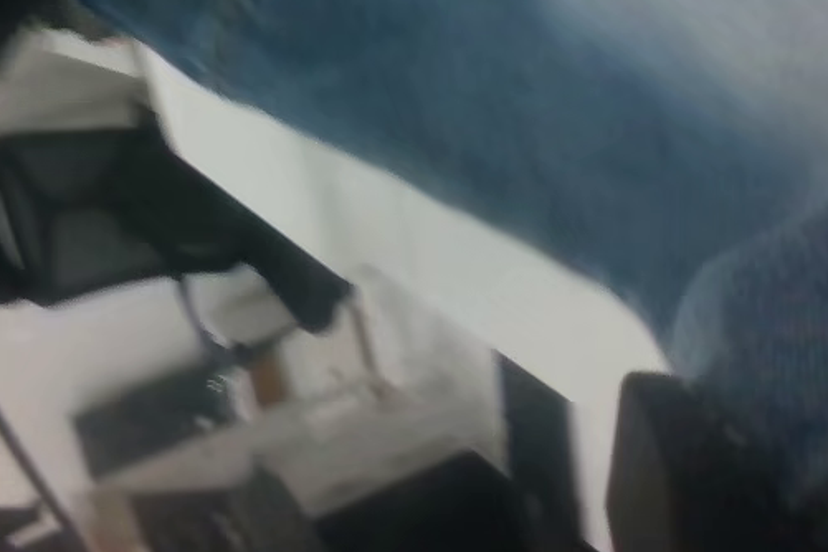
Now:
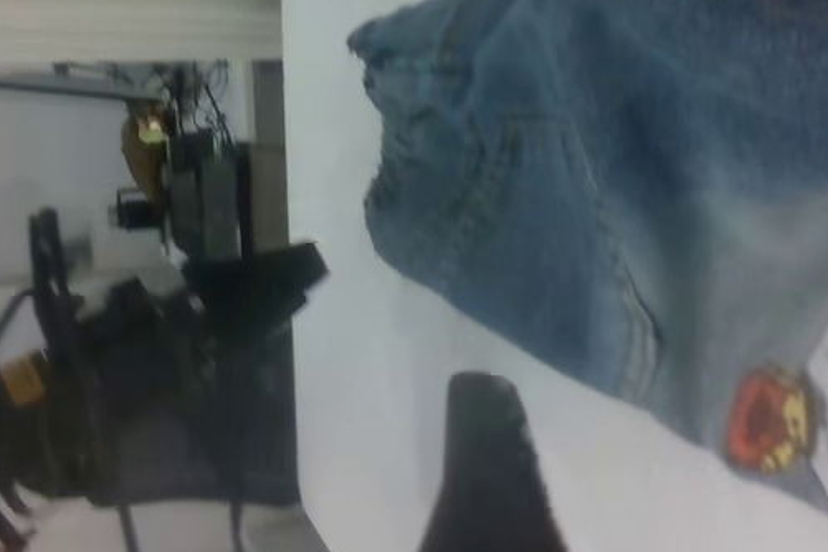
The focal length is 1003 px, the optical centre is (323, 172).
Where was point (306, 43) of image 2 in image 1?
out of view
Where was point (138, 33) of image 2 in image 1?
out of view
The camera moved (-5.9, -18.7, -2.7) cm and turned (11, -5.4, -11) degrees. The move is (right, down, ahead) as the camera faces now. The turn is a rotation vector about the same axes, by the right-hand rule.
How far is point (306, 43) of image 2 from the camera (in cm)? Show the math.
In image 1: out of view, so can't triangulate
Estimated depth ≈ 84.4 cm
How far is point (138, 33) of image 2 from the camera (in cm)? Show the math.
In image 1: out of view, so can't triangulate
Estimated depth ≈ 97.1 cm
